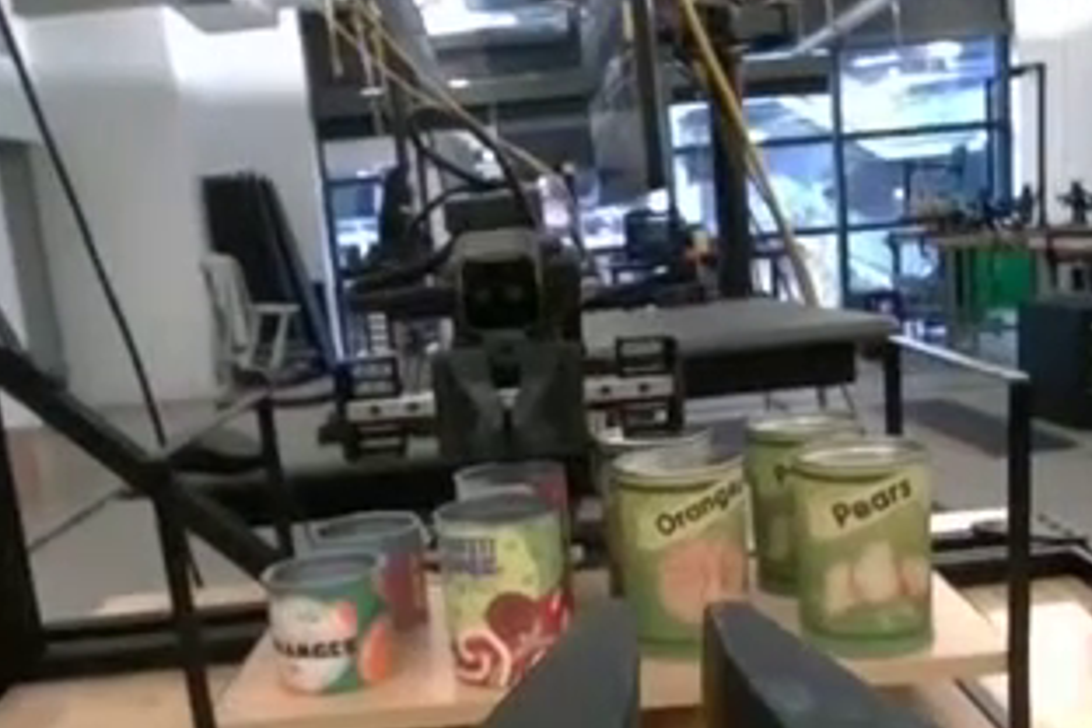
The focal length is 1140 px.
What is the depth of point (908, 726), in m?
0.078
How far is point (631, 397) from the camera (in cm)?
61.1
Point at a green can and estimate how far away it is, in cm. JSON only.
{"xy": [855, 477], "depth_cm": 54.8}
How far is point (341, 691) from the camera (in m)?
0.580
